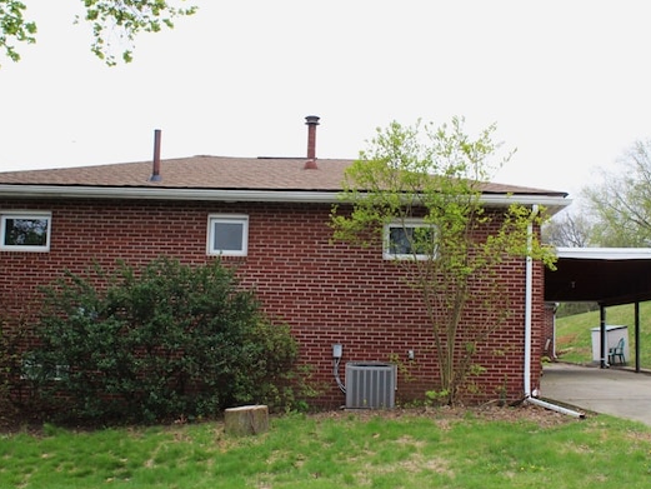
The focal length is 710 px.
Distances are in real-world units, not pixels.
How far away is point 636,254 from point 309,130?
22.1 ft

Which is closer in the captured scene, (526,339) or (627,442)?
(627,442)

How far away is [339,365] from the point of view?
10.6 meters

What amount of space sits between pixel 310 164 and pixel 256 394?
544cm

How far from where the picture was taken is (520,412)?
9.40 meters

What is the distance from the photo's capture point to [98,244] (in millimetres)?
10917

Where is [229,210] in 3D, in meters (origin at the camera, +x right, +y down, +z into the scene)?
(-1.47, -0.52, 10.91)

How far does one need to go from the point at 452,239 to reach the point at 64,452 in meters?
5.42

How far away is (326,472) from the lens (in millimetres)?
7086

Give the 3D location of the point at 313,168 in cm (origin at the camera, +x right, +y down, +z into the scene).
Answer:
(-24, -145, 1354)

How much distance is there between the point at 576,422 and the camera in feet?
27.8

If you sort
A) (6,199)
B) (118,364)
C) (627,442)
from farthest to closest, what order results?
(6,199), (118,364), (627,442)

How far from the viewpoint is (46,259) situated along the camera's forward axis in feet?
36.0

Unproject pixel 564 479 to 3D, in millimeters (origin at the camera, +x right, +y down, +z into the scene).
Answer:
(2170, 2136, 6412)

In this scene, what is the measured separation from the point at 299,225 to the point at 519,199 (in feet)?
10.8

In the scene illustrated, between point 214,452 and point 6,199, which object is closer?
point 214,452

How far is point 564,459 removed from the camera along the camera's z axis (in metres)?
6.91

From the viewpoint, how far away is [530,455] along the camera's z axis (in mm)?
7115

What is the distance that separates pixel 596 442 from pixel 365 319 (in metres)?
4.07

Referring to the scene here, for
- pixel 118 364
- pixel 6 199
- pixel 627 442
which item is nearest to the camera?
pixel 627 442

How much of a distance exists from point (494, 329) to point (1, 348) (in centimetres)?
695

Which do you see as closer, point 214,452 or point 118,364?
point 214,452

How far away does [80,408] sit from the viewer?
9629mm
